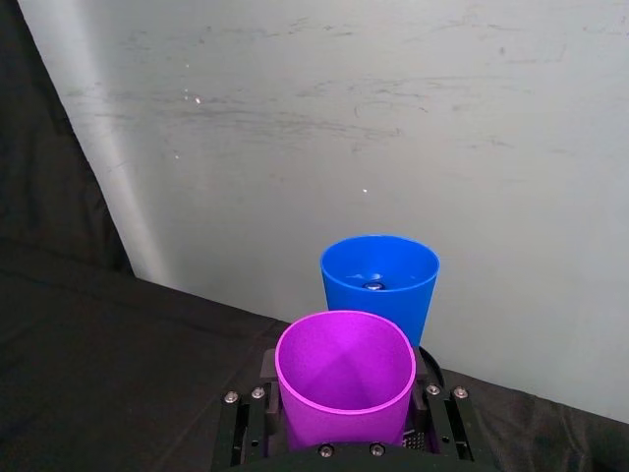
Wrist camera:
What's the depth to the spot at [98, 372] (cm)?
38
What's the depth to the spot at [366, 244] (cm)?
25
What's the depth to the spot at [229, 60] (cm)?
64
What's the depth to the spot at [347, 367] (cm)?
15
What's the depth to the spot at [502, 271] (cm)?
61
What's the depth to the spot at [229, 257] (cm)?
87
